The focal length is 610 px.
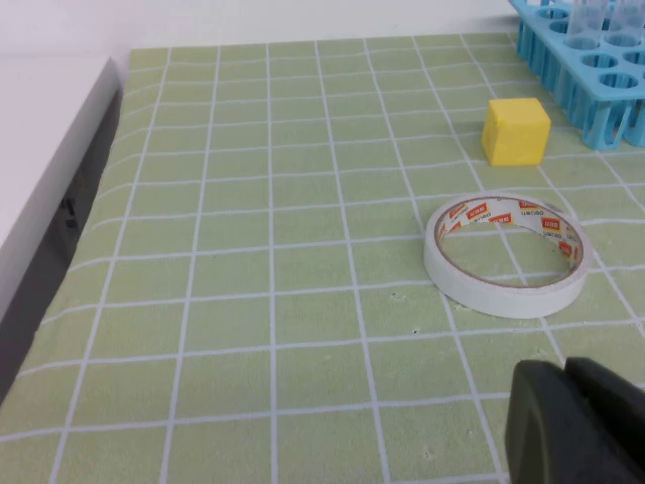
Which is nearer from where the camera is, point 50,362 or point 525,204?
point 50,362

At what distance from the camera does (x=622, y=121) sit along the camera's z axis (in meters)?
0.46

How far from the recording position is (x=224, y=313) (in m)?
0.35

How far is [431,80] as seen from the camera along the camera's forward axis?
57.5 centimetres

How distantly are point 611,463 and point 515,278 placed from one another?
298 millimetres

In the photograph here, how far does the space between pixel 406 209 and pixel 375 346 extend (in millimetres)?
126

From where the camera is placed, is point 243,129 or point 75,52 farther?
point 75,52

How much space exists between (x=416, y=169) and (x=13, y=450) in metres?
0.31

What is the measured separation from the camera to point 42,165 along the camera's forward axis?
1.585 ft

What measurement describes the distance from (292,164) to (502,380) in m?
0.24

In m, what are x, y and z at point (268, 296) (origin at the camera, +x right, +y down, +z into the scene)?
(-0.033, 0.028, 0.360)

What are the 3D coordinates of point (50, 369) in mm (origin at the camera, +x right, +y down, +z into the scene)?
(-143, 63, 323)

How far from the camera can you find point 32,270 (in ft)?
1.58

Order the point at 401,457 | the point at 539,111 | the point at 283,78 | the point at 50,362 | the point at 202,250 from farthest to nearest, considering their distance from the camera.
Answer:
the point at 283,78
the point at 539,111
the point at 202,250
the point at 50,362
the point at 401,457

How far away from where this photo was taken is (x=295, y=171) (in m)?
0.46

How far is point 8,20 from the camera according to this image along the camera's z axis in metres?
0.63

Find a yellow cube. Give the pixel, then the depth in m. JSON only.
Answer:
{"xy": [514, 130], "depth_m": 0.440}

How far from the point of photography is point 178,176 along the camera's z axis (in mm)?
463

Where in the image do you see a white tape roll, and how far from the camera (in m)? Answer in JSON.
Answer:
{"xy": [506, 255], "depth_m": 0.381}
